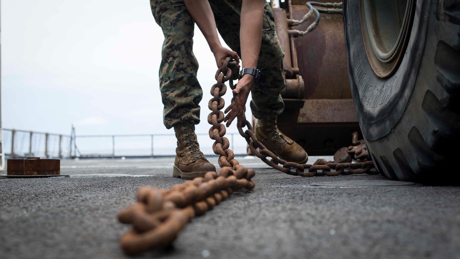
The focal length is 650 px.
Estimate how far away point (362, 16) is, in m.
2.896
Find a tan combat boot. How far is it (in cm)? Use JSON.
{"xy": [189, 154], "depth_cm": 308.7}
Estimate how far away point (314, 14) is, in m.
3.985
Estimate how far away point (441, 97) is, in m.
2.222
